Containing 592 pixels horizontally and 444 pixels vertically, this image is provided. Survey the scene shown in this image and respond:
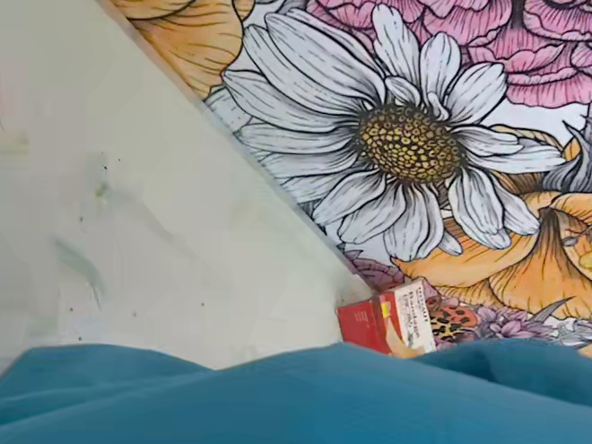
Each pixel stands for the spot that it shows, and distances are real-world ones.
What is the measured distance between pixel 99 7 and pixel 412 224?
36.6cm

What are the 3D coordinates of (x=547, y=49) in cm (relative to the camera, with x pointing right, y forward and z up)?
(19.1, 50.1, 11.9)

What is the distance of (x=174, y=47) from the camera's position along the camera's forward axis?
21.87 inches

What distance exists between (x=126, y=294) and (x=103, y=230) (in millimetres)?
47

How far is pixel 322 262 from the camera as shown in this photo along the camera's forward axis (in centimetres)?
65.7

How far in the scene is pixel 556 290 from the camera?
71.0cm

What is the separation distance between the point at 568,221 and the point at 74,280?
479 mm

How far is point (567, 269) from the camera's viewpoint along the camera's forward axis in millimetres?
679

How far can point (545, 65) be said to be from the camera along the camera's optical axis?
50.9 cm

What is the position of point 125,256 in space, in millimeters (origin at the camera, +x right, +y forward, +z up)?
(-129, 445, -26)

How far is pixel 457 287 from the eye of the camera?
0.74 metres

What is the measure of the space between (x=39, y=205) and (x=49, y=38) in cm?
12.0

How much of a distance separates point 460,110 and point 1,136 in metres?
0.37

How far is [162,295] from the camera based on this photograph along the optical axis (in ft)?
1.53

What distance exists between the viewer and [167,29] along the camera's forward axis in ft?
1.78

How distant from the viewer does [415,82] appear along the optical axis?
541mm

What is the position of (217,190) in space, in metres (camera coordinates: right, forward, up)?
(-0.073, 0.549, 0.023)

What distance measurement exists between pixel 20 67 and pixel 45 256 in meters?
0.12
